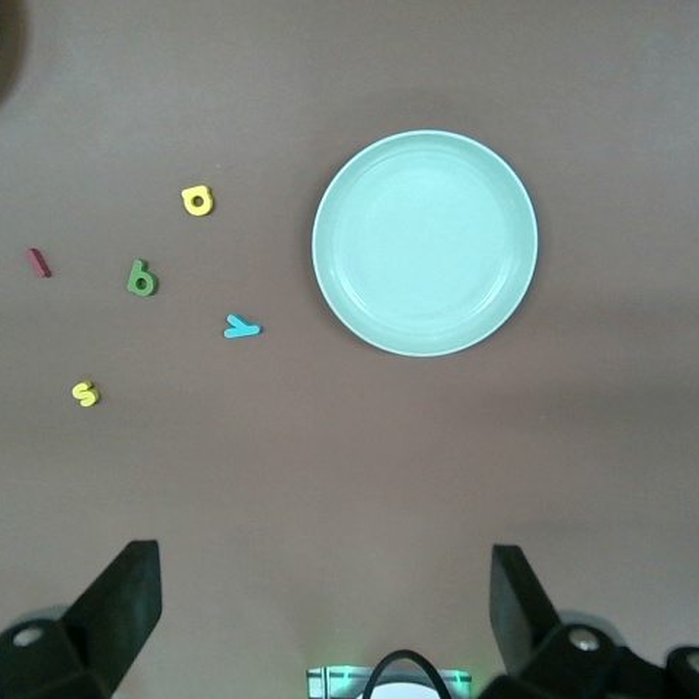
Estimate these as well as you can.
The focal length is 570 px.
<question>Someone directly in front of the camera, looking back at it, wants to face the dark green letter at (143,277). Should they turn right or left? Format: JSON</question>
<answer>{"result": "right"}</answer>
<question>From the point of view of a person staring straight into this camera, is the dark green letter at (143,277) toward their right or left? Format: JSON</question>
<answer>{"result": "right"}</answer>
